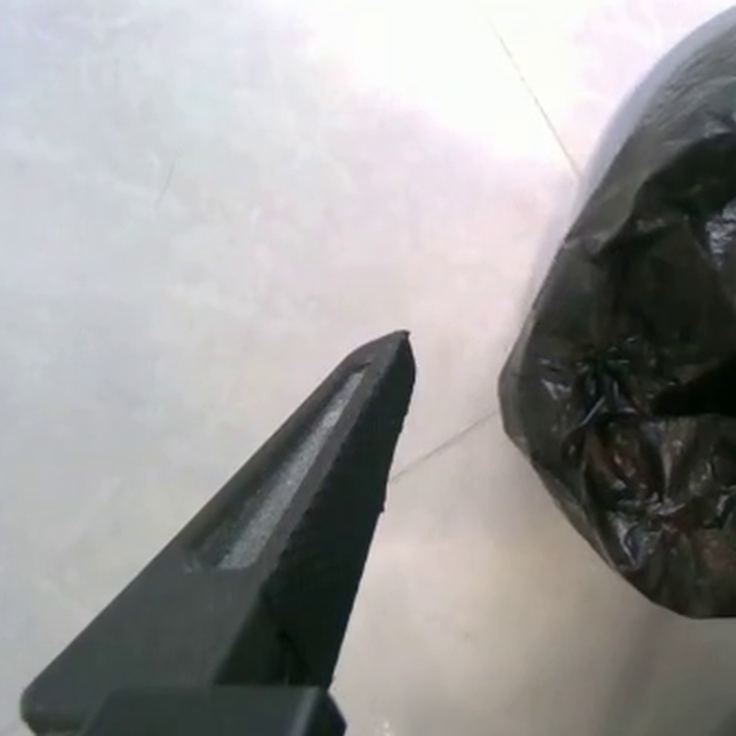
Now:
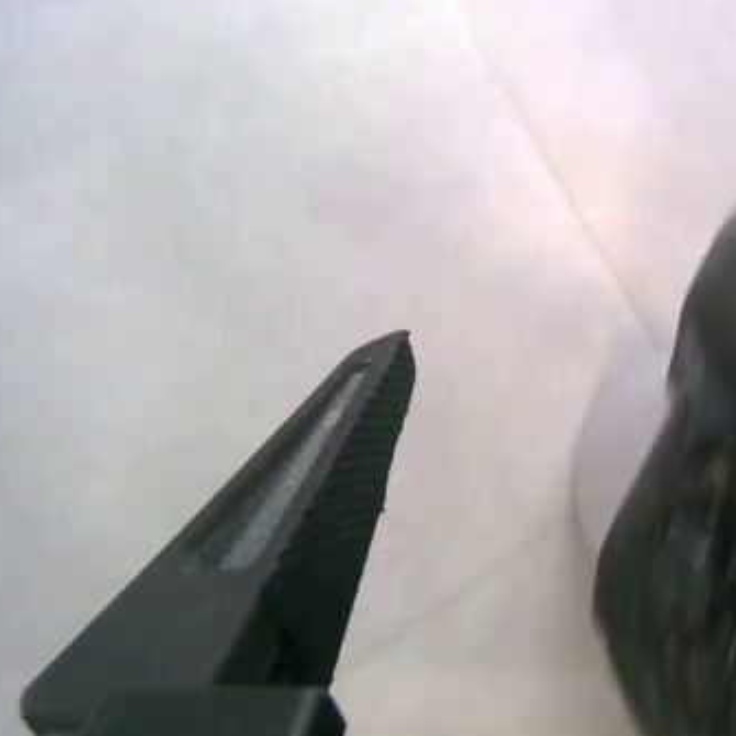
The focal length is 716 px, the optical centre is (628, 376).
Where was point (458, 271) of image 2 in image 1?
[407, 144]
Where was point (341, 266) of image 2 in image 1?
[285, 136]
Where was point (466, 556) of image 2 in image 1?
[425, 431]
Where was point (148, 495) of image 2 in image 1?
[88, 368]
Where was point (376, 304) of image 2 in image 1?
[323, 175]
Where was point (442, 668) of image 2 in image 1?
[403, 542]
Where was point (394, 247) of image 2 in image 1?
[340, 118]
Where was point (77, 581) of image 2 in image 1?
[16, 456]
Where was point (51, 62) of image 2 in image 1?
out of view
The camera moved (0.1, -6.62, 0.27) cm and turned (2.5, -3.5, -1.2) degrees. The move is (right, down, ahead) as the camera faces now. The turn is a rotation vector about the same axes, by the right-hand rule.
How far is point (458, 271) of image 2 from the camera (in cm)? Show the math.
In image 1: (407, 144)
Lens distortion: small
Without the rotation = (407, 144) rotated by (-2.5, 3.5, 1.2) degrees = (461, 178)
Disparity in y = 178 - 271 = -93 px
Pixels from centre = 178 - 376 = -198 px
Depth = (focal length * move down - pixels from centre * move ahead) / disparity = (716 * (-6.62) - (-198) * 0.27) / (-93) = (-4739.92 - (-53.46)) / (-93) = -4686.46 / (-93) = 50.4 cm
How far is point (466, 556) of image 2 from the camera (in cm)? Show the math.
In image 1: (425, 431)
Lens distortion: small
Without the rotation = (425, 431) rotated by (-2.5, 3.5, 1.2) degrees = (469, 458)
Disparity in y = 458 - 556 = -98 px
Pixels from centre = 458 - 376 = 82 px
Depth = (focal length * move down - pixels from centre * move ahead) / disparity = (716 * (-6.62) - 82 * 0.27) / (-98) = (-4739.92 - 22.14) / (-98) = -4762.06 / (-98) = 48.6 cm
